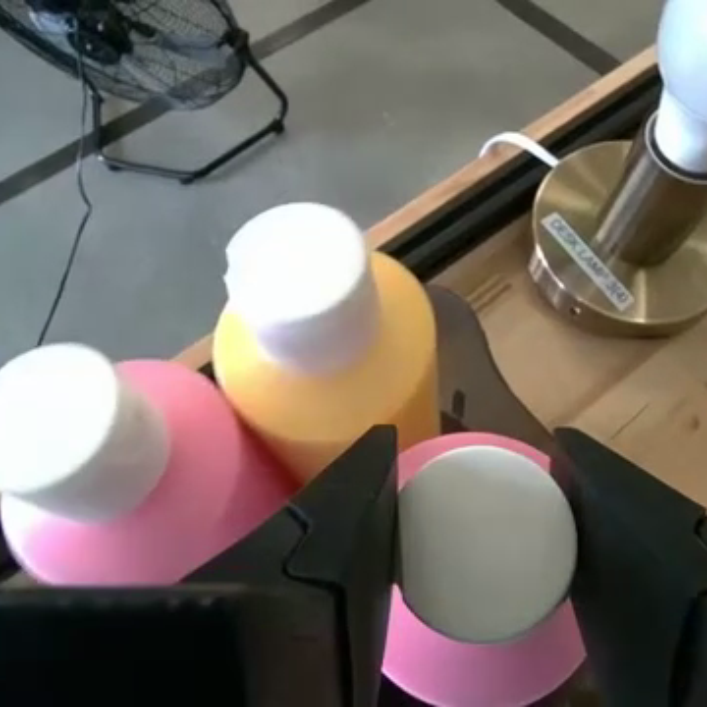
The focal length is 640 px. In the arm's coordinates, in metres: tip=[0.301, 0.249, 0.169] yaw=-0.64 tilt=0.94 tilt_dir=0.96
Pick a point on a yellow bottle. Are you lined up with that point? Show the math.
Yellow bottle: pixel (325, 334)
Where the gripper would land if lowered vertically: (477, 469)
Offset right in the picture ≈ -0.027 m
Offset up in the picture ≈ 0.022 m
Picture right, in the arm's axes = (cos(yaw), sin(yaw)) = (cos(-0.64), sin(-0.64)) = (0.802, -0.597)
Picture up, in the arm's axes = (-sin(yaw), cos(yaw)) = (0.597, 0.802)
Move = offset right × picture right + offset up × picture up = -0.027 × (0.802, -0.597) + 0.022 × (0.597, 0.802) = (-0.009, 0.034) m
New position = tip + move = (0.301, 0.249) + (-0.009, 0.034) = (0.292, 0.283) m
Length of the move = √((-0.009)² + 0.034²) = 0.035 m
Lined up (within 0.02 m)? 0.035 ≥ 0.02, so no
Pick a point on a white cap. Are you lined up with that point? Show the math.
White cap: pixel (67, 444)
Where the gripper would land if lowered vertically: (477, 469)
Offset right in the picture ≈ -0.065 m
Offset up in the picture ≈ -0.001 m
Picture right, in the arm's axes = (cos(yaw), sin(yaw)) = (cos(-0.64), sin(-0.64)) = (0.802, -0.597)
Picture up, in the arm's axes = (-sin(yaw), cos(yaw)) = (0.597, 0.802)
Move = offset right × picture right + offset up × picture up = -0.065 × (0.802, -0.597) + (-0.001) × (0.597, 0.802) = (-0.053, 0.038) m
New position = tip + move = (0.301, 0.249) + (-0.053, 0.038) = (0.248, 0.287) m
Length of the move = √((-0.053)² + 0.038²) = 0.065 m
Lined up (within 0.02 m)? 0.065 ≥ 0.02, so no
